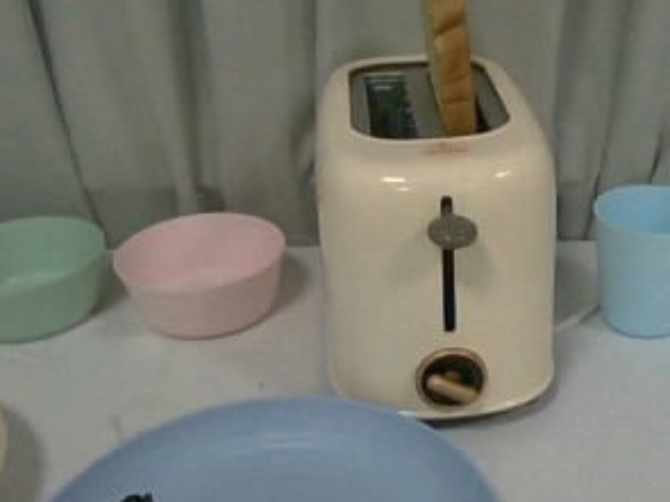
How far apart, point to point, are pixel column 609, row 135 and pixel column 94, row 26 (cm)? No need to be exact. My estimate is 37 cm.
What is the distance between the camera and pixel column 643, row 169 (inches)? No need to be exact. Maybe 26 in.
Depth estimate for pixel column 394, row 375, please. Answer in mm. The camera is 496 mm from pixel column 394, row 375.
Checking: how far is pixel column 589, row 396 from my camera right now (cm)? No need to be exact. That's 54 cm.
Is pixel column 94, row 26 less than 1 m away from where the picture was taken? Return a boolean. true
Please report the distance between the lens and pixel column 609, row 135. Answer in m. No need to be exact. Close to 0.65 m.
